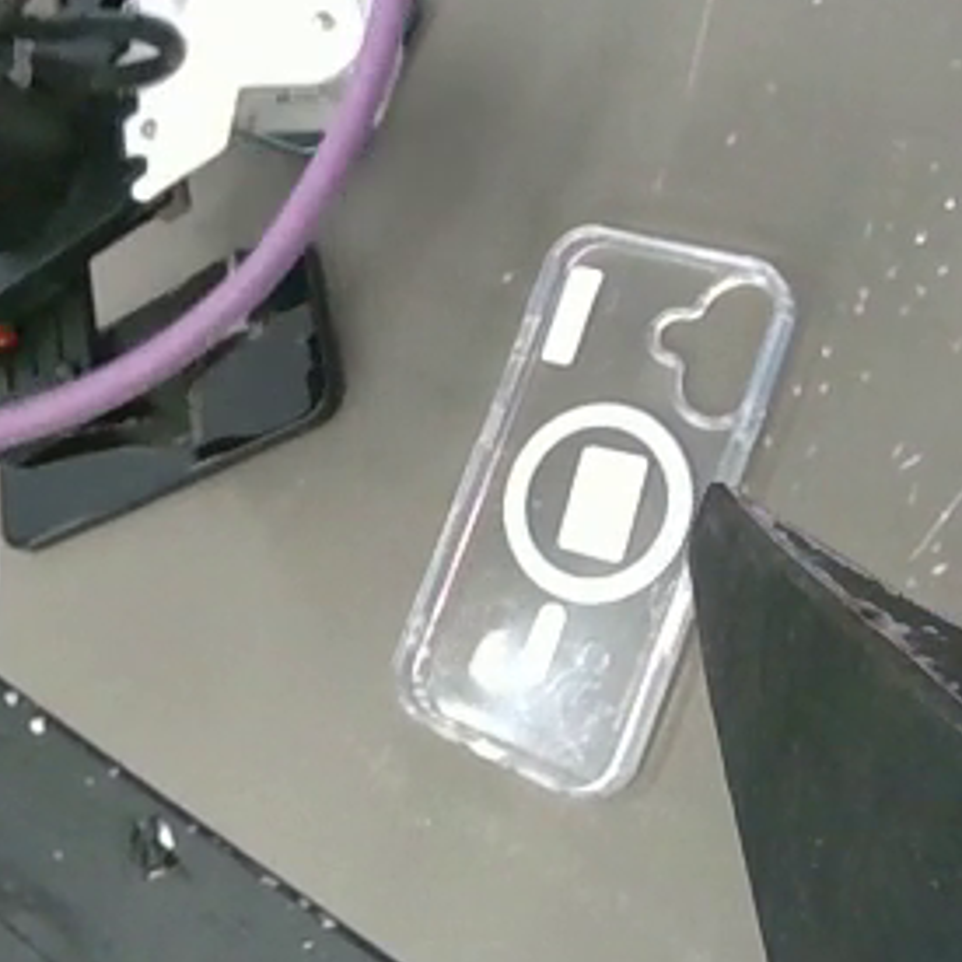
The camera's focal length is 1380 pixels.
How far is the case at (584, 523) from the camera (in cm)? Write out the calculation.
Actual size ≈ 15.4 cm
Edge pixels: (502, 760), (683, 245)
Apparent size = sqrt((683 - 502)^2 + (760 - 245)^2) = 546 px
Distance = focal length * actual size / apparent size = 1380 * 15.4 / 546 = 38.9 cm
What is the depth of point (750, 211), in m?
0.390
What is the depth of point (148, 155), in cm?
34.2
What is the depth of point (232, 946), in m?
0.399
